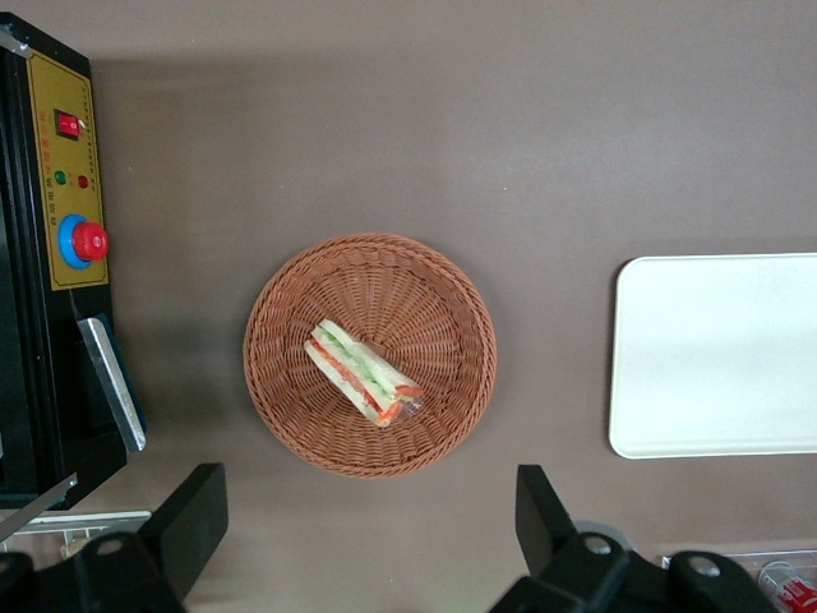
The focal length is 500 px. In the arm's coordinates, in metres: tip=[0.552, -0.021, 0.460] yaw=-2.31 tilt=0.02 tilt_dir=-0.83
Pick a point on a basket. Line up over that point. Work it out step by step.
Basket: pixel (387, 287)
Going straight down, the gripper lands at: (399, 303)
Gap right in the image ≈ -0.013 m
Gap up in the image ≈ 0.019 m
Image right, in the arm's axes = (cos(yaw), sin(yaw)) = (cos(-2.31), sin(-2.31)) = (-0.674, -0.739)
Image up, in the arm's axes = (-sin(yaw), cos(yaw)) = (0.739, -0.674)
Move = gap right × image right + gap up × image up = -0.013 × (-0.674, -0.739) + 0.019 × (0.739, -0.674) = (0.023, -0.003) m
Target = tip + move = (0.552, -0.021) + (0.023, -0.003) = (0.575, -0.024) m
Length of the move = √(0.023² + (-0.003)²) = 0.023 m
Already lined up (within 0.02 m)? 0.023 ≥ 0.02, so no
